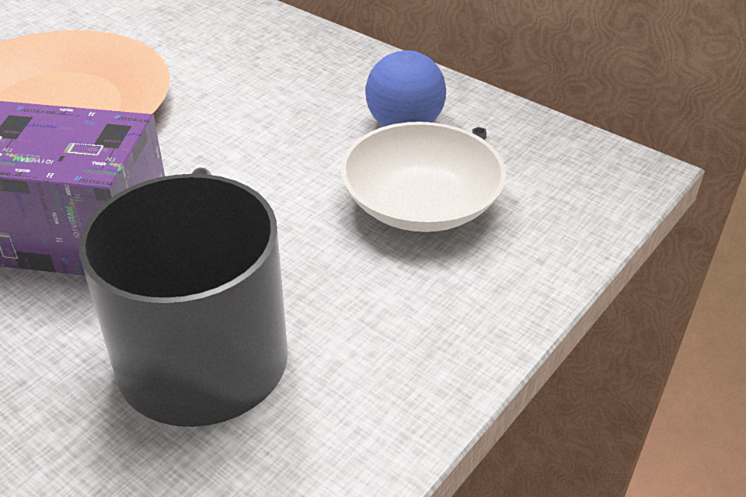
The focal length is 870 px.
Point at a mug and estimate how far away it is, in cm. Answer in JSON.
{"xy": [195, 335], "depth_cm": 39.0}
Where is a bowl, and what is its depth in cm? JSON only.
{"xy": [423, 175], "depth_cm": 58.0}
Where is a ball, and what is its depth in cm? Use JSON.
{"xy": [405, 89], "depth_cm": 58.2}
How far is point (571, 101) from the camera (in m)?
0.711
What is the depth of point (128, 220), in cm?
43.9
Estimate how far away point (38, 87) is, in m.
0.657
